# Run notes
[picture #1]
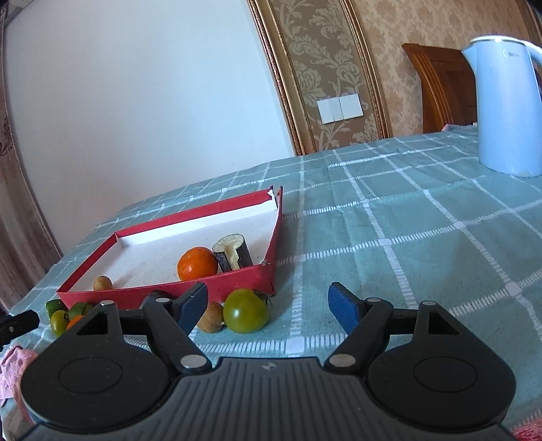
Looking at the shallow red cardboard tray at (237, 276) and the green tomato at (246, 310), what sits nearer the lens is the green tomato.
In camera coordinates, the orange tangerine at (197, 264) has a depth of 9.4 inches.
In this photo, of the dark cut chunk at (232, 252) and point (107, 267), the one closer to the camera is the dark cut chunk at (232, 252).
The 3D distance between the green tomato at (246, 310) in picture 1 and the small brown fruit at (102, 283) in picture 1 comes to 8.7 inches.
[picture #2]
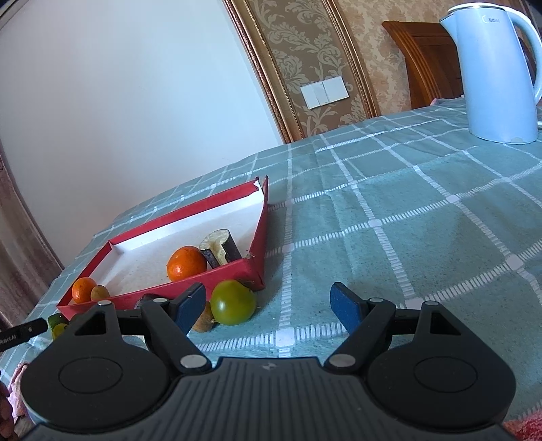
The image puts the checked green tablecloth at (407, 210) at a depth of 8.8 inches.
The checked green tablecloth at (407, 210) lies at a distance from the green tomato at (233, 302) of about 7.2 inches.
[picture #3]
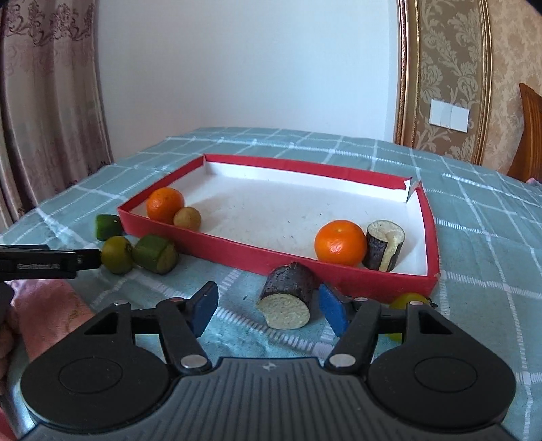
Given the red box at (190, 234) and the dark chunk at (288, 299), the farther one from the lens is the red box.
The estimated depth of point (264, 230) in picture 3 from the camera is 10.3 inches.
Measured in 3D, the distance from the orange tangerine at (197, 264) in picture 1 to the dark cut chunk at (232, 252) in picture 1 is 1.4 inches.
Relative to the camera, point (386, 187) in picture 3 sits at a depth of 12.1 inches.
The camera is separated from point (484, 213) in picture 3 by 11.3 inches.
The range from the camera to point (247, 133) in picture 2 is 36.2 inches.
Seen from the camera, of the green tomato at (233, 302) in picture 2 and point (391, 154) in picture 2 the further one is point (391, 154) in picture 2.
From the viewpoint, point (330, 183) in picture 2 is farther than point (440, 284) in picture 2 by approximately 8.0 inches.
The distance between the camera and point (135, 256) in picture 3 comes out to 8.0 inches.
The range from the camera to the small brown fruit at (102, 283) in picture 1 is 10.6 inches.
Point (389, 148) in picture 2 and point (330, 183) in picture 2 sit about 5.6 inches from each other.
